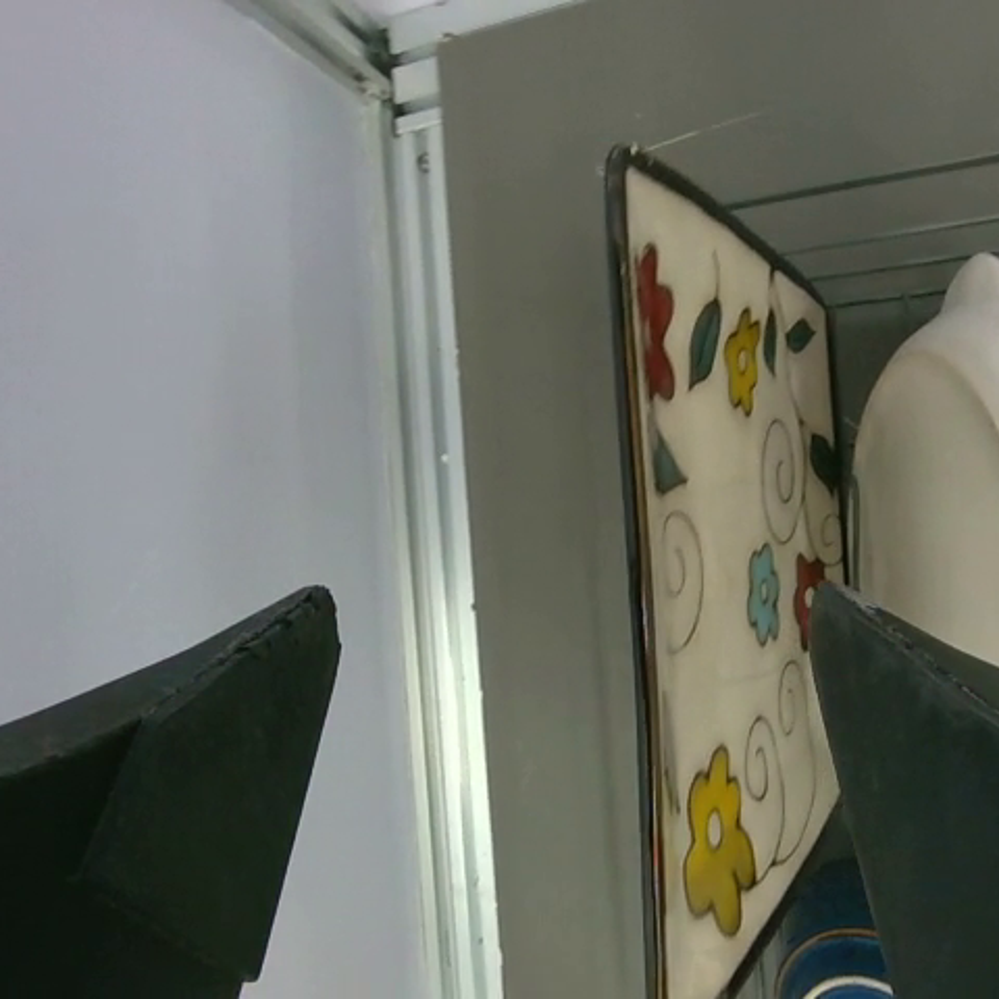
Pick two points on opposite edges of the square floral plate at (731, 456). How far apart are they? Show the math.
Physical span ~ 20.9 cm
Opposite edges: (716, 205), (758, 941)
Apparent span = sqrt((758 - 716)**2 + (941 - 205)**2) = 737 px
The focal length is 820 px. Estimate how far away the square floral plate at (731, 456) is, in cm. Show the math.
Depth = focal length * physical span / apparent span = 820 * 20.9 / 737 = 23.3 cm
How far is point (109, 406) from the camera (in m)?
0.328
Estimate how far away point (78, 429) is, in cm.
31.4
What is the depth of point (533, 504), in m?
0.434
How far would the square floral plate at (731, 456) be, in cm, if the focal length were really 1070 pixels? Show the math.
Depth = focal length * physical span / apparent span = 1070 * 20.9 / 737 = 30.3 cm
